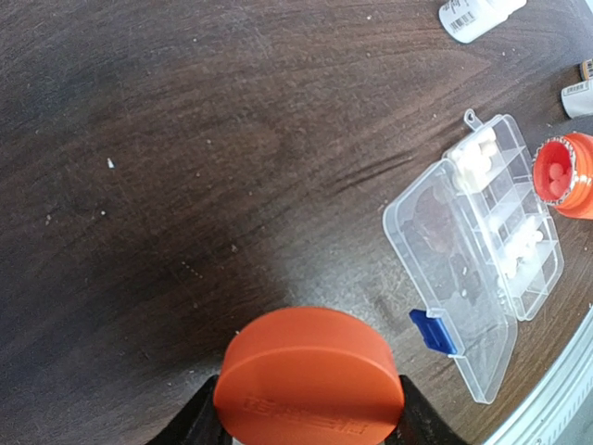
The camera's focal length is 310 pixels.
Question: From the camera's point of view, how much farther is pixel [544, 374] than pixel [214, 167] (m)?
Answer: 0.077

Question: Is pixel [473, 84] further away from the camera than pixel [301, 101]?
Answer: yes

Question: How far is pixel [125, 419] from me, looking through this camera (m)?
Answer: 0.115

